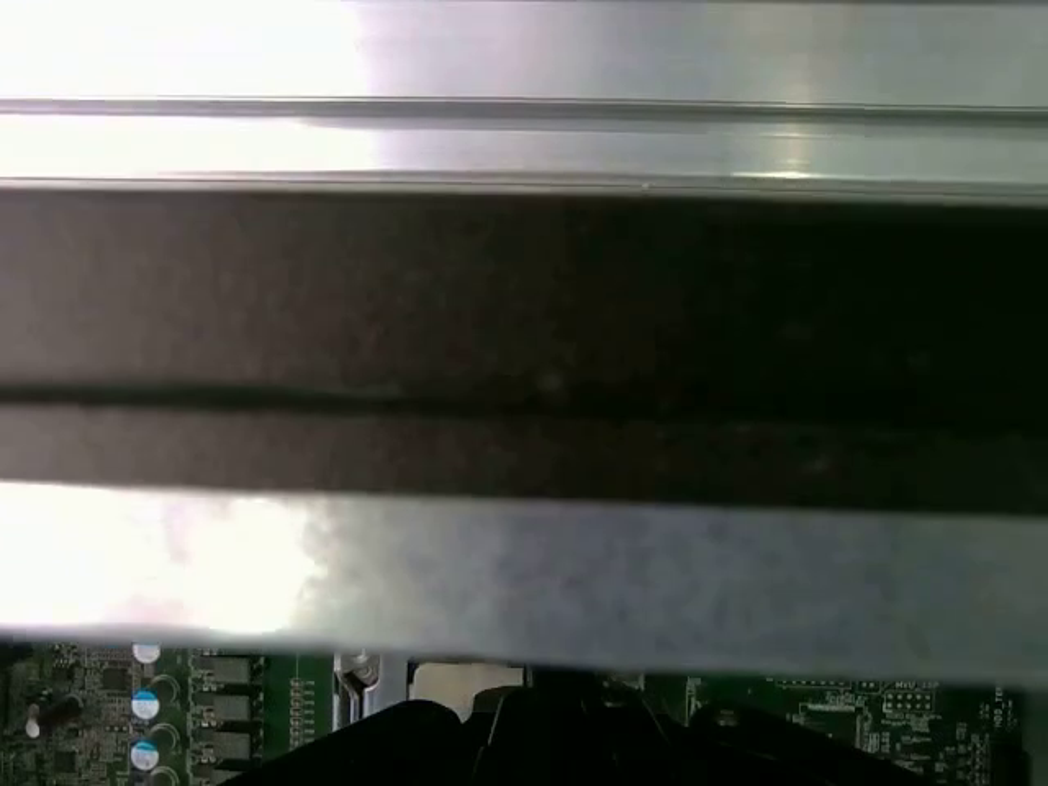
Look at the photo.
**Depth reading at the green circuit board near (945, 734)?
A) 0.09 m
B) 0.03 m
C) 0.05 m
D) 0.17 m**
D

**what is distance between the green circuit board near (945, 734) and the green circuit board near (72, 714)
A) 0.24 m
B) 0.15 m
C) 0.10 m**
A

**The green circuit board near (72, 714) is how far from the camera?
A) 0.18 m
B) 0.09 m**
A

